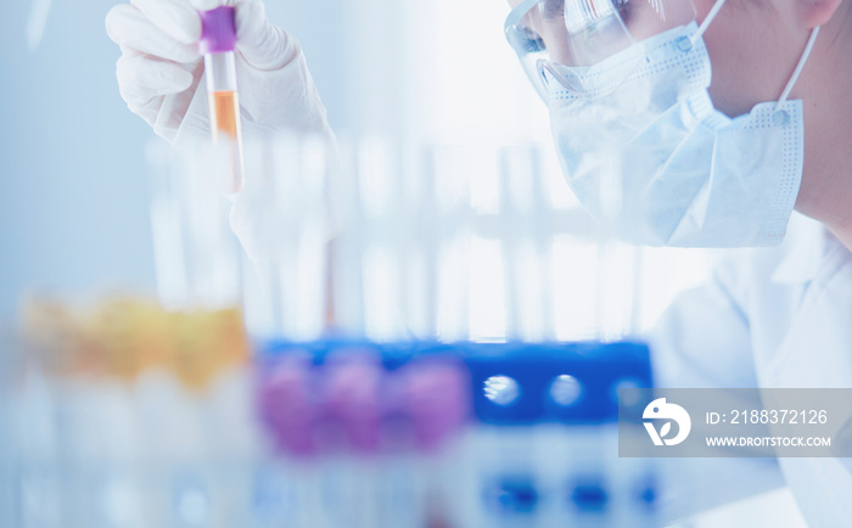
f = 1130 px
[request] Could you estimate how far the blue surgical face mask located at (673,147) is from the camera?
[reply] Its depth is about 521 mm.
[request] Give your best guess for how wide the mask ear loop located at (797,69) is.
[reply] 3 mm or so.
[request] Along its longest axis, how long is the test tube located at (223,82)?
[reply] About 80 mm, I think.
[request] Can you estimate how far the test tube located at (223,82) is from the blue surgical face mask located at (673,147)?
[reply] It comes to 206 mm.
